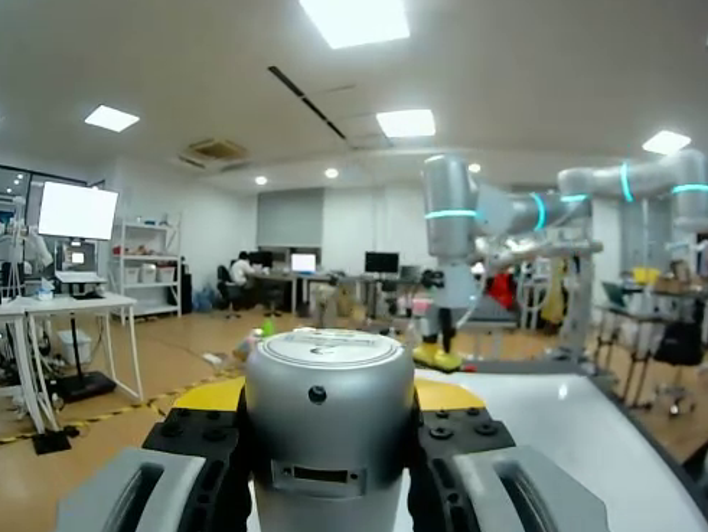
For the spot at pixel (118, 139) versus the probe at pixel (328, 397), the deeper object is the spot at pixel (118, 139).
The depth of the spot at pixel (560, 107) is 230 cm.
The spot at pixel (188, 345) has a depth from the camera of 304 cm.
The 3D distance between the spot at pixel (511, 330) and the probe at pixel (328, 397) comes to 491 cm.
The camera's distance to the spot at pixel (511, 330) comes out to 422 cm.
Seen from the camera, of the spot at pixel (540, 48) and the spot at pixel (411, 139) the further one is the spot at pixel (411, 139).
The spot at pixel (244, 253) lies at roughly 576 cm from the camera.
